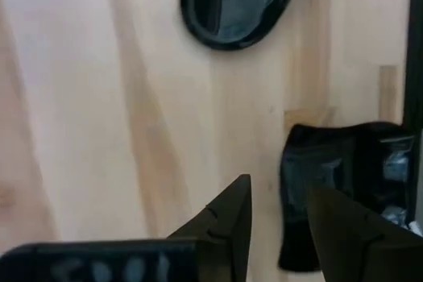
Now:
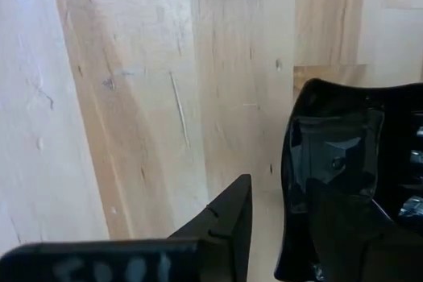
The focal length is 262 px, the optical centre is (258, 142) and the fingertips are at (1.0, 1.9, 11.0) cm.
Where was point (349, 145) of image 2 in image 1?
[334, 164]
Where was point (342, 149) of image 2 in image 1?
[329, 167]
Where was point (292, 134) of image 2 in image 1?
[285, 162]
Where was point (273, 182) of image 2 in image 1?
[272, 198]
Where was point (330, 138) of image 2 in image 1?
[316, 161]
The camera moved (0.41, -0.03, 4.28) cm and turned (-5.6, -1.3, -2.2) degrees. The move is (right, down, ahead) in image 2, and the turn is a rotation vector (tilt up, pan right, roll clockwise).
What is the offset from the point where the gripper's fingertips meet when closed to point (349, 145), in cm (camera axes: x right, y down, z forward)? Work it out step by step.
Match in image 1: (334, 164)
Lens distortion: small
Corrected for the turn = (334, 164) rotated by (5.6, 1.3, 2.2) degrees = (340, 141)
Parallax in x = 340 − 349 = -9 px, too small to triangulate
Estimated depth ≈ 10.4 cm
Right of the camera = (x − centre x) × depth ÷ focal length = (349 − 258) × 10.4 ÷ 262 = 3.6 cm
Down from the camera = (y − centre y) × depth ÷ focal length = (145 − 142) × 10.4 ÷ 262 = 0.1 cm
Offset = (right, down, depth) − fingertips = (3.6, 0.1, 10.4) − (1.0, 1.9, 11.0) = (2.6, -1.8, -0.6) cm
If I closed now, would that point be between the fingertips? no
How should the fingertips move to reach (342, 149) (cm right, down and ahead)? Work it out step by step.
Match in image 1: (329, 167)
Lens distortion: small
Corrected for the turn = (329, 167) rotated by (5.6, 1.3, 2.2) degrees = (335, 144)
Parallax in x = 335 − 342 = -7 px, too small to triangulate
Estimated depth ≈ 10.4 cm
Right of the camera = (x − centre x) × depth ÷ focal length = (342 − 258) × 10.4 ÷ 262 = 3.3 cm
Down from the camera = (y − centre y) × depth ÷ focal length = (149 − 142) × 10.4 ÷ 262 = 0.3 cm
Offset = (right, down, depth) − fingertips = (3.3, 0.3, 10.4) − (1.0, 1.9, 11.0) = (2.3, -1.6, -0.6) cm
If I closed now, would that point be between the fingertips? maybe
